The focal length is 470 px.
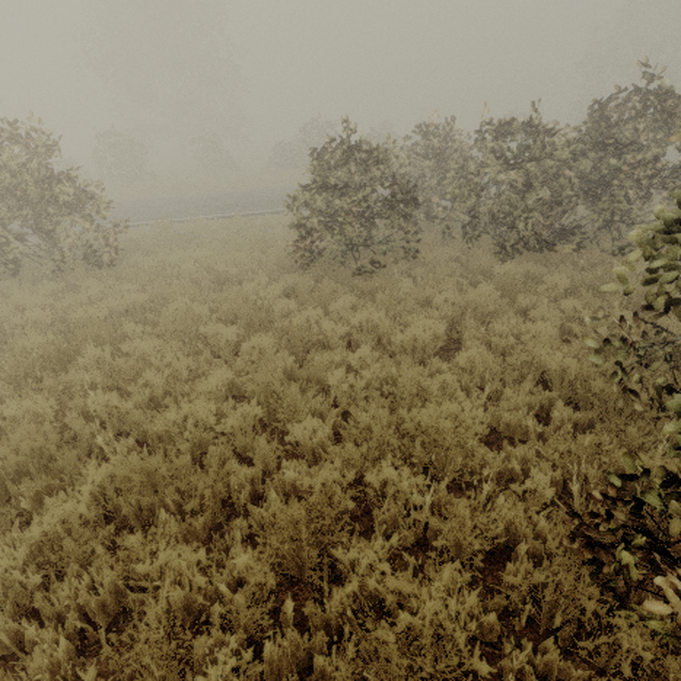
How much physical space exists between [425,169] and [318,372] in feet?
30.8

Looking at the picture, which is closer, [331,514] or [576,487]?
[331,514]

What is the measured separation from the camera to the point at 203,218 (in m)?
17.5

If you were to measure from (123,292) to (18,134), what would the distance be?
14.5ft

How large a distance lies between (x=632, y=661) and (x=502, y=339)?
186 inches

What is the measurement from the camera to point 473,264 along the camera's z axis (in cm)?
986

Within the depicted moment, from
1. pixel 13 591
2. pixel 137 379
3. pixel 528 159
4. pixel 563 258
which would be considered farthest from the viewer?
pixel 563 258

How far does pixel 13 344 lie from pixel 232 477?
5312mm

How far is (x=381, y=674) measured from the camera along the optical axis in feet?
9.22

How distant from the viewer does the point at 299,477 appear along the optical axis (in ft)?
15.0

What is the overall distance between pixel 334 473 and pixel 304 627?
1225 mm

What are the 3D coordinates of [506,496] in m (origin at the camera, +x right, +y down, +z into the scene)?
(1.56, 1.48, 4.46)

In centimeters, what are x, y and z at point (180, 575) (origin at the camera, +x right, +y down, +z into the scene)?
(-122, 179, 346)

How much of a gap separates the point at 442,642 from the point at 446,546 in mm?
942

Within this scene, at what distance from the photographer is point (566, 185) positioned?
33.5 ft

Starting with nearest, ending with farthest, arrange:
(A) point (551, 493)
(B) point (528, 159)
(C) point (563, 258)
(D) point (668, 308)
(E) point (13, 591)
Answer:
(E) point (13, 591)
(A) point (551, 493)
(D) point (668, 308)
(B) point (528, 159)
(C) point (563, 258)

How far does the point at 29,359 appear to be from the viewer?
662cm

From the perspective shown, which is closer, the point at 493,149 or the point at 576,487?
the point at 576,487

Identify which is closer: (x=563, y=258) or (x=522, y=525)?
(x=522, y=525)

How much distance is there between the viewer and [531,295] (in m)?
8.58

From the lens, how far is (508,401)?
5.40 m
